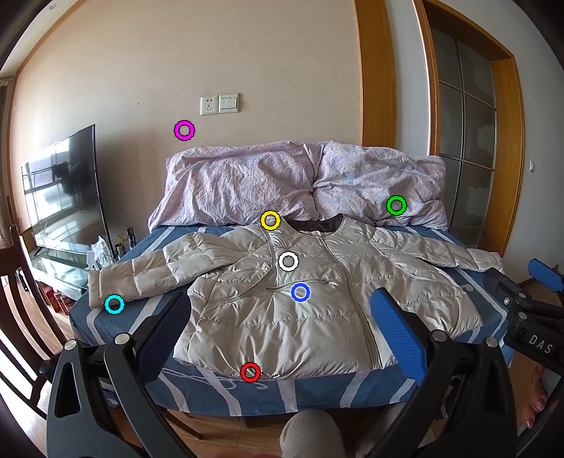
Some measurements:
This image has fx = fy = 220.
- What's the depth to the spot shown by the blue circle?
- Around 14.6 inches.
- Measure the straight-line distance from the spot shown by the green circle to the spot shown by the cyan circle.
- Around 36.9 inches.
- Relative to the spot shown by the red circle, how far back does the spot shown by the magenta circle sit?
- Around 23.3 inches.
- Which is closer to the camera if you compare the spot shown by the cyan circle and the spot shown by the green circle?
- The spot shown by the cyan circle.
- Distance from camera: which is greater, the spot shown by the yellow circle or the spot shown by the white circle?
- The spot shown by the yellow circle.
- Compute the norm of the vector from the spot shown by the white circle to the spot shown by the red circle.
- Around 10.3 inches.
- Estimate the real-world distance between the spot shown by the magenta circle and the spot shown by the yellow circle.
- Around 22.7 inches.
